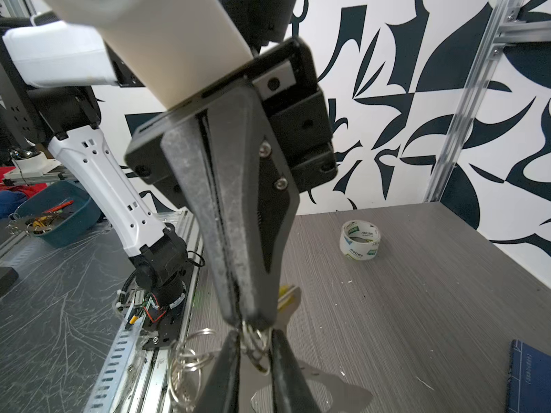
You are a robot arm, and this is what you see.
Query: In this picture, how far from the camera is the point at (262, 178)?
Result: About 10.7cm.
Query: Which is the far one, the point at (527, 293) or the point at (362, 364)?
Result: The point at (527, 293).
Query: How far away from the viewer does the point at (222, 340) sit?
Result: About 40.2cm.
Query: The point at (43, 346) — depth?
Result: About 38.1cm.
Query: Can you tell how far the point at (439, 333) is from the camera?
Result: About 42.0cm.
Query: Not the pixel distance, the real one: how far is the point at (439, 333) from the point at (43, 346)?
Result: About 70.2cm.
